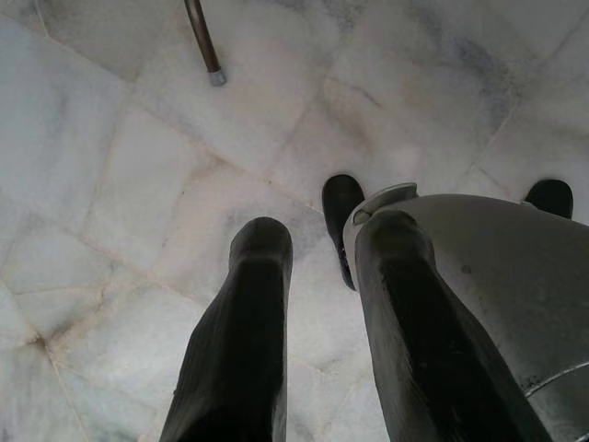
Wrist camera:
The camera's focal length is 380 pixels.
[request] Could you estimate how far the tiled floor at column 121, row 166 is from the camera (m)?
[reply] 0.61 m
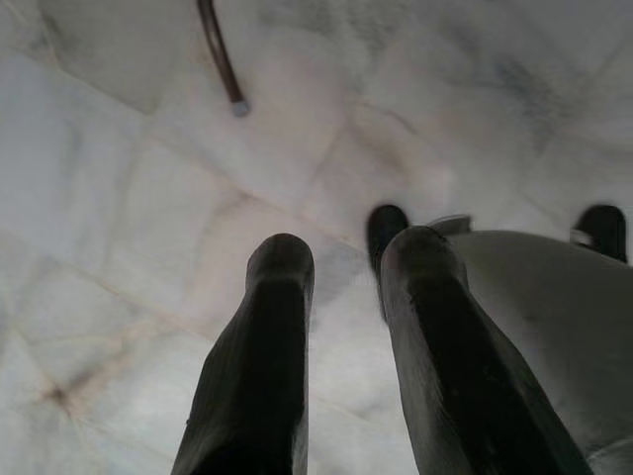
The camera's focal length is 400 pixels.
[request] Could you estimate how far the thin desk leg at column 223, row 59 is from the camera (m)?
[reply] 0.50 m
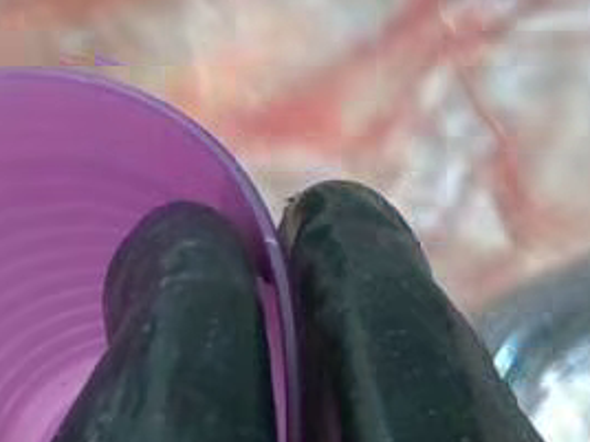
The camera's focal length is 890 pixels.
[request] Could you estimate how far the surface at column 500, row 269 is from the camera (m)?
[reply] 0.30 m
